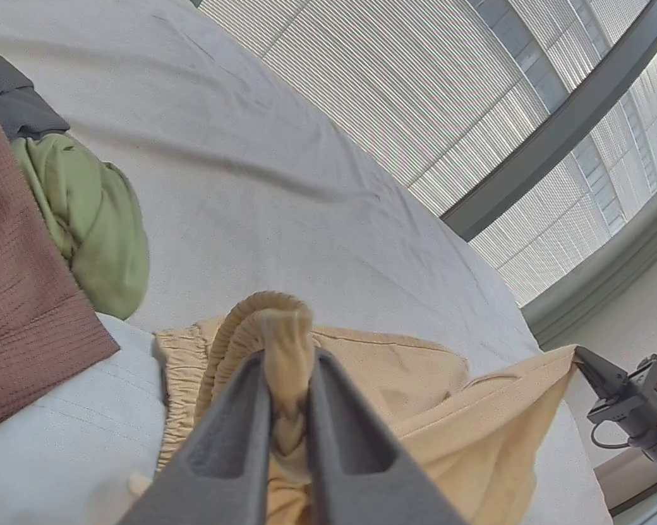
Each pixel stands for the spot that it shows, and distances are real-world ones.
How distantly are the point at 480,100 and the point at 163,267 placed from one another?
1.284m

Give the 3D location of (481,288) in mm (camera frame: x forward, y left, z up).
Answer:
(987, -465, -91)

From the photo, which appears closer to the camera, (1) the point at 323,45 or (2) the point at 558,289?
(1) the point at 323,45

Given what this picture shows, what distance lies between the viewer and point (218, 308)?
0.243m

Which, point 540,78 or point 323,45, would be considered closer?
point 323,45

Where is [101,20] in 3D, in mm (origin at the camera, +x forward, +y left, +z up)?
(304, 318, 328)

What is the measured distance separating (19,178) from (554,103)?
1633mm

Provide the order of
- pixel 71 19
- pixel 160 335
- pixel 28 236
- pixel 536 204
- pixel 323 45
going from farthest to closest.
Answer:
1. pixel 536 204
2. pixel 323 45
3. pixel 71 19
4. pixel 160 335
5. pixel 28 236

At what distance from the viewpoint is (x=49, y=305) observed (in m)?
0.117

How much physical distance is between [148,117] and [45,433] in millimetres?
303

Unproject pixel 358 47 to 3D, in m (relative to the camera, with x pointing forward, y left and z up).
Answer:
(0.935, -0.120, 0.706)

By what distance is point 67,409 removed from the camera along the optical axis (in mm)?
105

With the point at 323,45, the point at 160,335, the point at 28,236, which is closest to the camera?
the point at 28,236

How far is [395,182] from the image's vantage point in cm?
103.8

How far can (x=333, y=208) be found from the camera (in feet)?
1.669

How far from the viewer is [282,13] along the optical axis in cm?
83.4

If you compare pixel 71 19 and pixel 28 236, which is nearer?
pixel 28 236

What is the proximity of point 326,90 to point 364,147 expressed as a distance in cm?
25.8

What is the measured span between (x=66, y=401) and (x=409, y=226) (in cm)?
77.2

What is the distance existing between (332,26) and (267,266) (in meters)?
0.953

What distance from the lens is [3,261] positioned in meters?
0.101

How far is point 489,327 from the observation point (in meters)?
0.787

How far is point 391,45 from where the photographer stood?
937mm
